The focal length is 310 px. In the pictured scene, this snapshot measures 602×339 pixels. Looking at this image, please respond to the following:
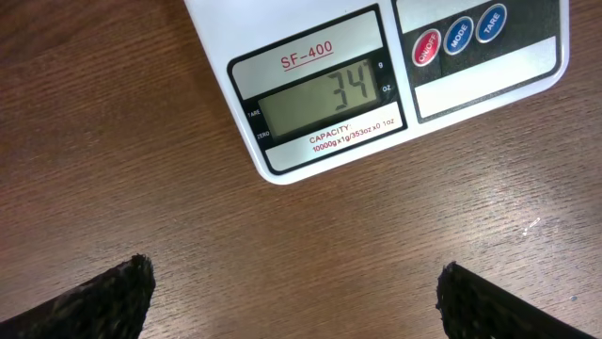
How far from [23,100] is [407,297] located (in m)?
0.236

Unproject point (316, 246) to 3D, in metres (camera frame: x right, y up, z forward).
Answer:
(0.009, -0.043, 0.175)

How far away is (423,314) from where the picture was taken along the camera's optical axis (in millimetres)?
187

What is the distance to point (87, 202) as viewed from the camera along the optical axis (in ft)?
0.546

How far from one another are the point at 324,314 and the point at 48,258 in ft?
0.538

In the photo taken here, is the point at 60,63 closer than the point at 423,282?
Yes

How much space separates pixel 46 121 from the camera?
15.6cm

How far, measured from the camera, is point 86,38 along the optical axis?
14.7 centimetres

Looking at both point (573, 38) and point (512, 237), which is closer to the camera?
point (573, 38)

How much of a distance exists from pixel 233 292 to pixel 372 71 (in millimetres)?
144

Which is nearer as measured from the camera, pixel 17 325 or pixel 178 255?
pixel 17 325

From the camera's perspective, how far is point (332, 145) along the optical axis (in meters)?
0.146

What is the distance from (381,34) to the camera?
13.1cm

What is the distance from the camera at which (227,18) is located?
12.5 centimetres

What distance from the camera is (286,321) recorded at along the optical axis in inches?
7.34

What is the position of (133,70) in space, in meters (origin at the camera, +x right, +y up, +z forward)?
(-0.084, 0.050, 0.151)

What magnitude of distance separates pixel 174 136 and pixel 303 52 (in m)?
0.080

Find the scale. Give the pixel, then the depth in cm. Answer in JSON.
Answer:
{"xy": [489, 76], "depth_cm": 13.9}
